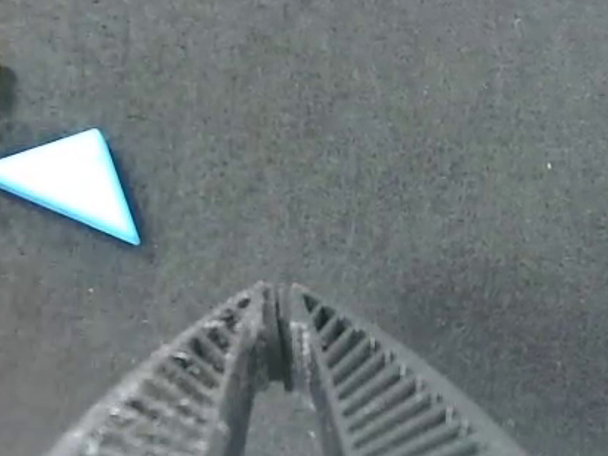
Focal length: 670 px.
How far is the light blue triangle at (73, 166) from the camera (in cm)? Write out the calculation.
True size ≈ 2.4 cm
Edge pixels: (55, 211), (89, 130)
Size in pixels = √((89 − 55)² + (211 − 130)²) = 88 px
Depth = focal length × true size ÷ size in pixels = 670 × 2.4 ÷ 88 = 18.3 cm
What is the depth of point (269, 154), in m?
0.193
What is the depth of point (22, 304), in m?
0.176
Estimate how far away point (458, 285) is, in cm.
18.5
